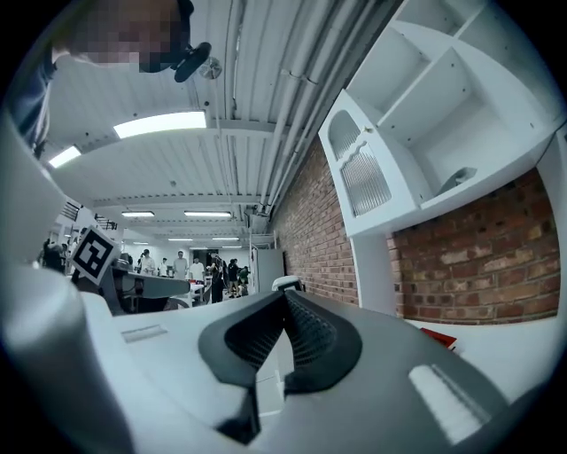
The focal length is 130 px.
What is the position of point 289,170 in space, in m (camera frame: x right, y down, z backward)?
(0.050, -0.775, -1.860)

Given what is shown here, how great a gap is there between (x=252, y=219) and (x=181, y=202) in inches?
73.22

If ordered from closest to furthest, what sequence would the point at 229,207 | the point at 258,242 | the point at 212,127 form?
the point at 212,127 < the point at 258,242 < the point at 229,207

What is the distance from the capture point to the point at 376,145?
0.350 m

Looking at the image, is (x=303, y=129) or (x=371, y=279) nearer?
(x=371, y=279)

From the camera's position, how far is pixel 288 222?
2.313 meters

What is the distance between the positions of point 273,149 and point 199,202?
2304mm

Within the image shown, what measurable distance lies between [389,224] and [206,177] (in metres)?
2.849

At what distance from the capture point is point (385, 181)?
0.342 meters

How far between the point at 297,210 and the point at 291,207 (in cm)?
25.9

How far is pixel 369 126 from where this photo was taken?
1.166ft

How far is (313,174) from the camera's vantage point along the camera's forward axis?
1420 mm

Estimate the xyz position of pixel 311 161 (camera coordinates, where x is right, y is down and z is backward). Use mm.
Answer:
(297, -724, -1457)

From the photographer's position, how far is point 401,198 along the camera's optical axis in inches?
11.47

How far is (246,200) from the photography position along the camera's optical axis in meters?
3.053

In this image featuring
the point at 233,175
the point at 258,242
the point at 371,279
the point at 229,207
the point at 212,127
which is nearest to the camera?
the point at 371,279

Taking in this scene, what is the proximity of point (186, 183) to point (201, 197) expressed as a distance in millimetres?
516

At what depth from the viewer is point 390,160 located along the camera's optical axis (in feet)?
1.018

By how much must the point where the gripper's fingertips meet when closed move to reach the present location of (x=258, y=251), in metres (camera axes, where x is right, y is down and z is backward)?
(-0.492, 0.442, -2.257)

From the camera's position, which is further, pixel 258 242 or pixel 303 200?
pixel 258 242

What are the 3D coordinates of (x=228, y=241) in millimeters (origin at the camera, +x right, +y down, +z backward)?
(-1755, 534, -3861)

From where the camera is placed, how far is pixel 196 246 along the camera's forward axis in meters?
3.876

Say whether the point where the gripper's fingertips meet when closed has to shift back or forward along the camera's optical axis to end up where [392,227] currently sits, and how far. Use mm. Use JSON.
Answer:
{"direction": "forward", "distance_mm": 326}

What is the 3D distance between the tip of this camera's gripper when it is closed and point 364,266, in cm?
51.1

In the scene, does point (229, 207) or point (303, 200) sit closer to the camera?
point (303, 200)

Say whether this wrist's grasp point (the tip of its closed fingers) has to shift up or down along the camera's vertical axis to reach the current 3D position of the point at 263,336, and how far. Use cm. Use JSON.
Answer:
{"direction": "down", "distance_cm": 2.4}

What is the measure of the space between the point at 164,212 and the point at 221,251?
2048 mm
